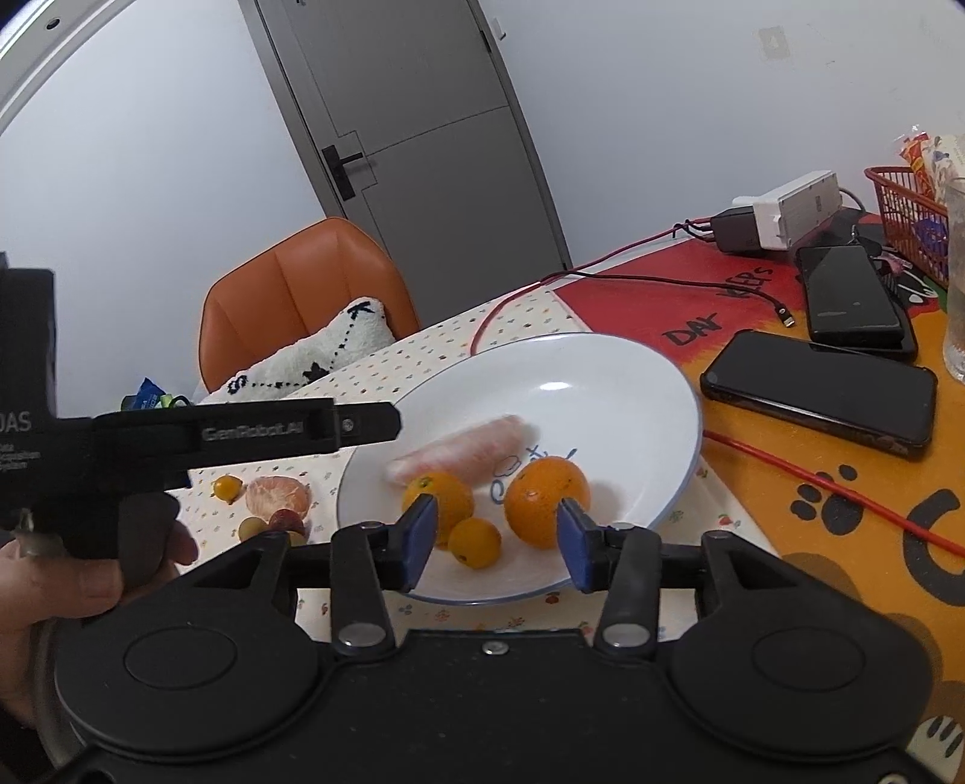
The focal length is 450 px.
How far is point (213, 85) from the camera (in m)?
1.211
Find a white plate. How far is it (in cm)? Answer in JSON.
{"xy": [628, 386], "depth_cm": 26.4}
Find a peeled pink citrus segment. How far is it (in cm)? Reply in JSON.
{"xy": [465, 450], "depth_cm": 26.3}
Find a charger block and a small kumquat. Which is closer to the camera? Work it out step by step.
Charger block: pixel (784, 211), depth ~ 33.4 cm
Small kumquat: pixel (475, 541), depth ~ 20.5 cm
Compare the depths: 20.5 < 33.4
Closer to the camera: small kumquat
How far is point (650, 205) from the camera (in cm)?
106.7
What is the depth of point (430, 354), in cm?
45.9
